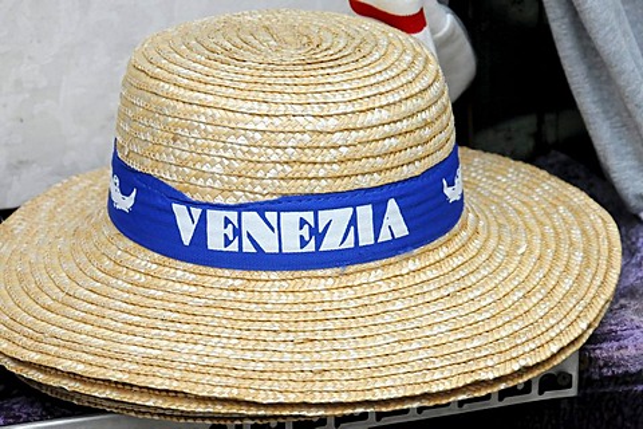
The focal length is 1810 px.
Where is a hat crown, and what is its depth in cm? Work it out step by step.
Position in the image: (283, 106)
Opposite edges: (119, 109), (449, 103)
Apparent span = √((449 - 119)² + (109 - 103)²) = 330 px
Real span ≈ 17.6 cm
Distance = focal length · real span / apparent span = 1810 · 17.6 / 330 = 96.5 cm
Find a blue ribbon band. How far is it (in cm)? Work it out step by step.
Position in the image: (287, 221)
Opposite edges: (115, 224), (458, 219)
Apparent span = √((458 - 115)² + (224 - 219)²) = 343 px
Real span ≈ 18.4 cm
Distance = focal length · real span / apparent span = 1810 · 18.4 / 343 = 97.1 cm
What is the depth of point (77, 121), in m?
1.233
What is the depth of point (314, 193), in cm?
95.5
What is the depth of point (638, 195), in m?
1.223
